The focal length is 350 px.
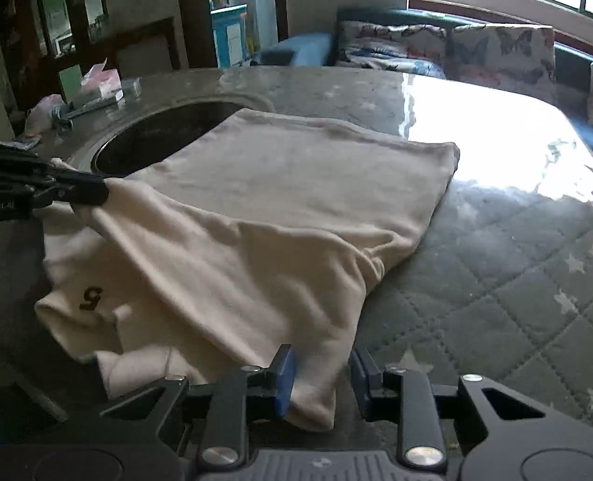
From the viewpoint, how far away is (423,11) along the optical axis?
1702 millimetres

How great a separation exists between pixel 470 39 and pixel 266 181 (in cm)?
184.5

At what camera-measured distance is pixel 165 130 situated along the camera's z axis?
1.506 ft

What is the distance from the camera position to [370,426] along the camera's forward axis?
14.0 centimetres

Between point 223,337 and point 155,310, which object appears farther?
point 155,310

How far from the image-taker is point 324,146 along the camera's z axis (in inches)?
13.59

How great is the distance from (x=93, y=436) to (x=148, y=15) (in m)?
2.97

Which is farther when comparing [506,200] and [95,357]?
[506,200]

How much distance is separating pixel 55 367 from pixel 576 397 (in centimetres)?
32.4

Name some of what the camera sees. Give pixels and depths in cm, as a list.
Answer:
- garment (275, 209): 27.1 cm

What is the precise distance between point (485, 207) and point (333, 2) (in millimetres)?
2111

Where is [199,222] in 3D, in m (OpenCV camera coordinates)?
(-0.067, -0.013, 0.235)

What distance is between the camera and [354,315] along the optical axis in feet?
0.53

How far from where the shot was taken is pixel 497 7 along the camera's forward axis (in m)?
1.79

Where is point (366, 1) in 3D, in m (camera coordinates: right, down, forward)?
(0.390, -1.472, 1.727)

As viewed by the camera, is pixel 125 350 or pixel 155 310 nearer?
pixel 125 350

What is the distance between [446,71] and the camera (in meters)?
1.63

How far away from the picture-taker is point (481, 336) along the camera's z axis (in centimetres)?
17.4
